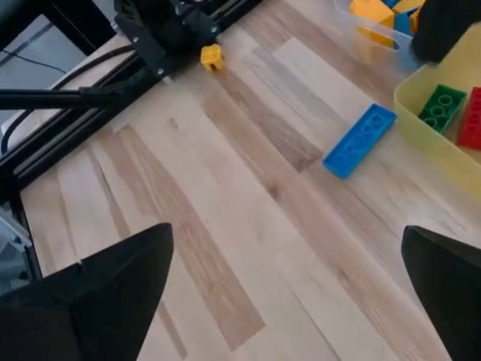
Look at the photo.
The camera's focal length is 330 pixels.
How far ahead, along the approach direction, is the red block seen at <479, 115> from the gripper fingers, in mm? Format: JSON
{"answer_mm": 242}
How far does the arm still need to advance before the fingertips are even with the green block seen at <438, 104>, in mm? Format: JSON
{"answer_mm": 267}
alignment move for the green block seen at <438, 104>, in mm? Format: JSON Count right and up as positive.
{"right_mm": 184, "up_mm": 11}
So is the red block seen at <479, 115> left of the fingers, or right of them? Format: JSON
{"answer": "right"}
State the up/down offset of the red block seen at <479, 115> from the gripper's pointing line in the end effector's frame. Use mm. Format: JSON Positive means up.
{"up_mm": 3}
